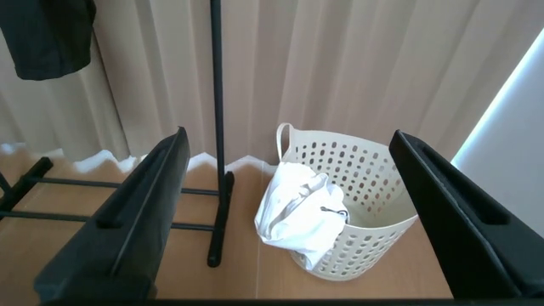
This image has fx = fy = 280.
Looking through the camera, the spot at (201, 263) is about 85.9 cm away.
From the look of it, the spot at (123, 101) is 100.7 cm from the camera.
Of the spot at (38, 222) and the spot at (439, 115), the one nearer the lens is the spot at (38, 222).
The distance between the lens and the spot at (55, 85) is 95.1 cm.
The spot at (335, 101) lies at a distance from the spot at (55, 85) of about 100.3 cm.
From where the picture was taken, the spot at (335, 101) is about 102.4 cm away.
The estimated depth of the spot at (140, 122) from the camera is 109.2 cm.
In the real scene, the spot at (439, 115) and the spot at (201, 263) are separated by 104.1 cm, point to point.
